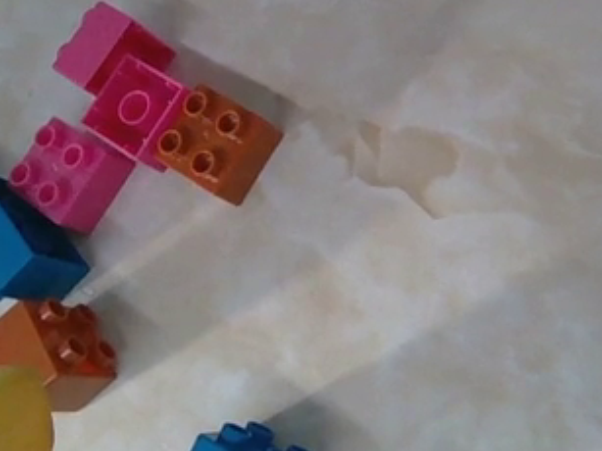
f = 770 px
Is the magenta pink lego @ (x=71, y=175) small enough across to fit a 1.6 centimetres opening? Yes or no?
No

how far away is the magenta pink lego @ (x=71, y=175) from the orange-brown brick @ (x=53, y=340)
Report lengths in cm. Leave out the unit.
6.0

